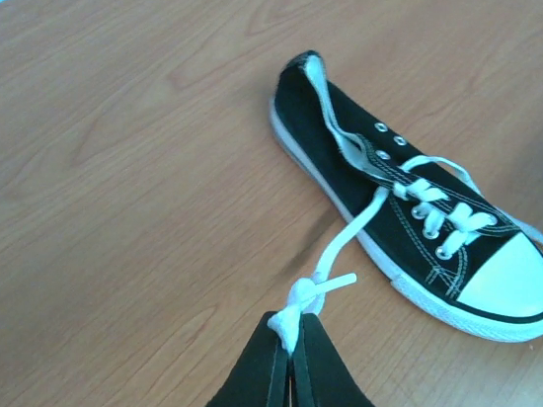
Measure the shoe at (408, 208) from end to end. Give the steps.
Actual size ≈ 24.8 cm
Opposite edges: (278, 85), (542, 334)
Size in pixels = √((542 - 278)² + (334 - 85)²) = 363 px
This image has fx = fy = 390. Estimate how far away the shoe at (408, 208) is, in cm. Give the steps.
Depth = focal length · actual size / size in pixels = 390 · 24.8 / 363 = 26.6 cm
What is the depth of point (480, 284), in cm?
24.3
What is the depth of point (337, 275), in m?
0.279
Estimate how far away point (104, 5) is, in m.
0.382
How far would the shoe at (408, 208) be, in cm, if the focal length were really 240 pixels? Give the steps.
Depth = focal length · actual size / size in pixels = 240 · 24.8 / 363 = 16.4 cm
